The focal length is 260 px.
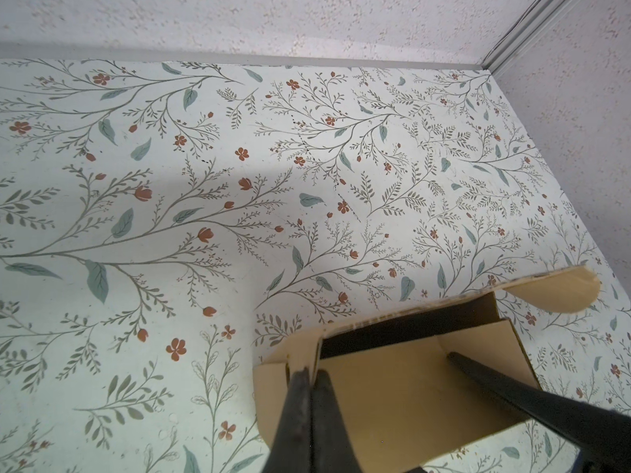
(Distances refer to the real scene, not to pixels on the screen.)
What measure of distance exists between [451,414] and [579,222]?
1.834 ft

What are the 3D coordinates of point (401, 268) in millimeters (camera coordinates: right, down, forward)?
(109, 38, 340)

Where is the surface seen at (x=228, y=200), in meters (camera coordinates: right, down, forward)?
(-0.099, -0.039, 0.299)

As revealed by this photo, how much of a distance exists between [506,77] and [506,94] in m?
0.035

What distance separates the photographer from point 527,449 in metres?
0.314

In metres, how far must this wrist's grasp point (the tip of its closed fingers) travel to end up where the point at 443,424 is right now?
0.104

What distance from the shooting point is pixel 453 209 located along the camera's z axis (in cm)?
40.4

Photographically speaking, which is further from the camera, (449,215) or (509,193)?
(509,193)

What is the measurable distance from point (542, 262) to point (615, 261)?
0.238 meters

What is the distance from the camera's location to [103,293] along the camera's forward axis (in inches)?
9.30

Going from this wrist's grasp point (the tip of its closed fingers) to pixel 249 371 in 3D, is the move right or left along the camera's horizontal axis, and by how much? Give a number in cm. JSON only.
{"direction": "left", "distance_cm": 6.2}

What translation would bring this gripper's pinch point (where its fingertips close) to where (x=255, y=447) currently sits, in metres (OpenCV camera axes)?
(-0.052, 0.124, 0.138)

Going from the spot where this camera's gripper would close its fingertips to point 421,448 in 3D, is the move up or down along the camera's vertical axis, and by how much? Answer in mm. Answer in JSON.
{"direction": "down", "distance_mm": 56}

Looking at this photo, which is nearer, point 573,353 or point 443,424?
point 443,424

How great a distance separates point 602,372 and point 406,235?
1.159 feet

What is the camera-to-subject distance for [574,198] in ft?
1.843

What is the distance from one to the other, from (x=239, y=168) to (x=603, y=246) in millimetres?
708

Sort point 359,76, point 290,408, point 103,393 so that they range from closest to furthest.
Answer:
point 290,408
point 103,393
point 359,76

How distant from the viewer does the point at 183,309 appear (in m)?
0.251

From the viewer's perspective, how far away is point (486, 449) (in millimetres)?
297

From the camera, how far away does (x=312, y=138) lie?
36.6 cm

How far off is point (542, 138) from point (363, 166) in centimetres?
49.8

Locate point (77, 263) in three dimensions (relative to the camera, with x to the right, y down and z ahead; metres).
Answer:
(-0.214, 0.023, 0.237)

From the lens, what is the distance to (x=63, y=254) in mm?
236

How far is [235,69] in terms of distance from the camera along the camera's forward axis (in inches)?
14.31

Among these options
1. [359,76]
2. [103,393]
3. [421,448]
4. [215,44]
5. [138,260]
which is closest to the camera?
[421,448]

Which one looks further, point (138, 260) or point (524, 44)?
point (524, 44)
